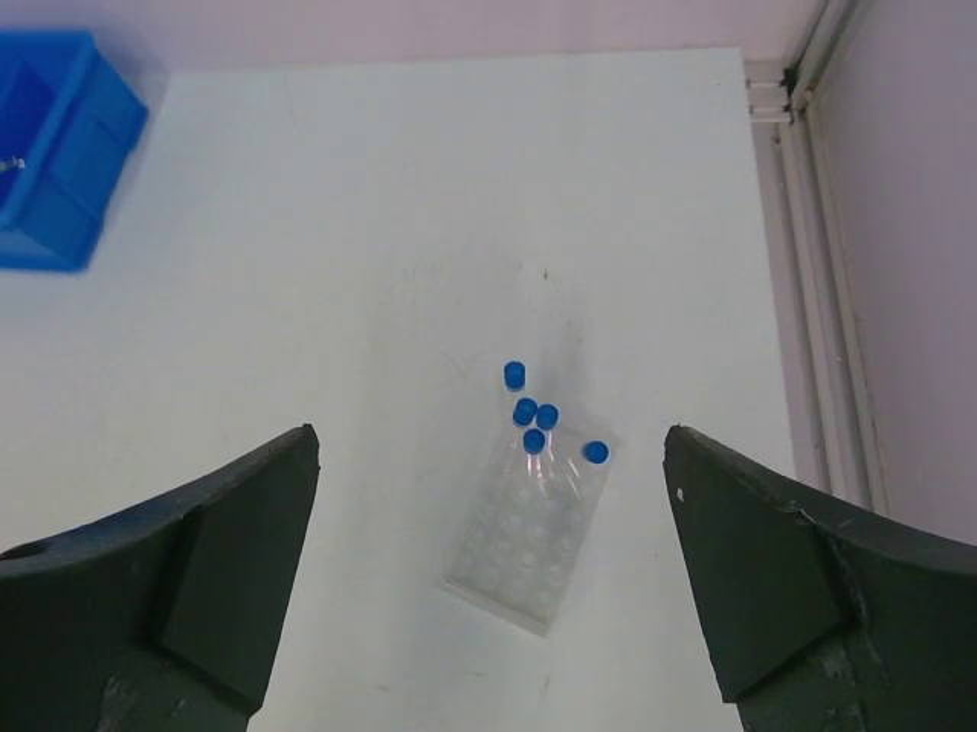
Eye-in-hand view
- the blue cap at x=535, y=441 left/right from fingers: right by 2.3 centimetres
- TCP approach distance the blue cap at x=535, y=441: 9.9 centimetres
